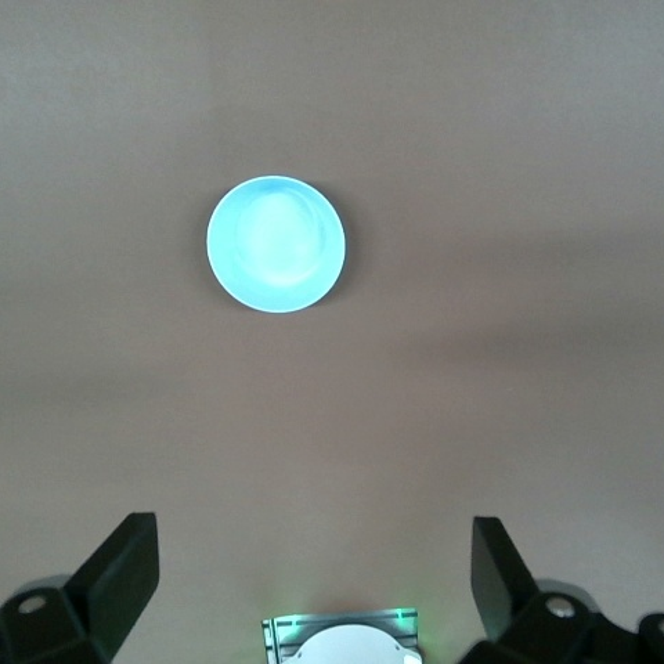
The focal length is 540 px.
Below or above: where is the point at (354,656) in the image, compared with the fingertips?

below

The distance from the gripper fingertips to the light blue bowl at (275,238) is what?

37.8 centimetres

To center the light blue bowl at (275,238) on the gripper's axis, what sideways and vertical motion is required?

6.0 centimetres to the left, 10.9 centimetres up

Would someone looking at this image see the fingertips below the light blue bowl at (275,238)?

yes

